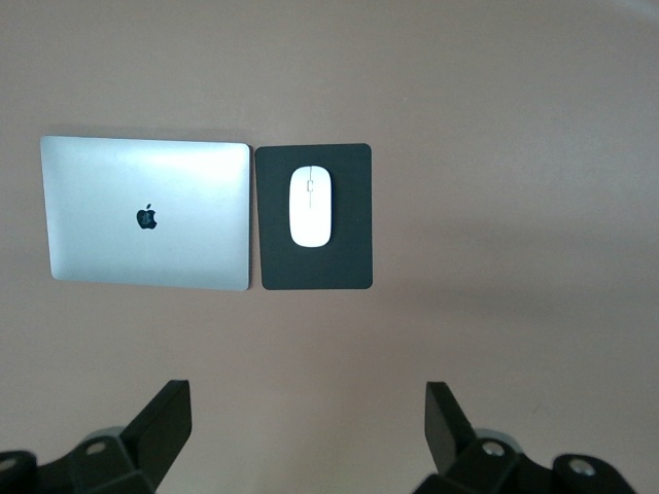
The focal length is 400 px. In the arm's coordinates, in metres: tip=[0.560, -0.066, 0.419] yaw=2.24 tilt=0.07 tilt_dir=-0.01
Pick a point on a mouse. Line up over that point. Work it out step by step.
Mouse: at (310, 205)
Going straight down, the gripper lands at: (338, 253)
Offset right in the image ≈ -0.037 m
Offset up in the image ≈ 0.070 m
Image right, in the arm's axes = (cos(yaw), sin(yaw)) = (cos(2.24), sin(2.24)) = (-0.620, 0.784)
Image up, in the arm's axes = (-sin(yaw), cos(yaw)) = (-0.784, -0.620)
Move = offset right · image right + offset up · image up = -0.037 · (-0.620, 0.784) + 0.070 · (-0.784, -0.620) = (-0.032, -0.072) m
New position = tip + move = (0.560, -0.066) + (-0.032, -0.072) = (0.528, -0.138) m
Length of the move = √((-0.032)² + (-0.072)²) = 0.079 m
Already lined up (within 0.02 m)? 0.079 ≥ 0.02, so no
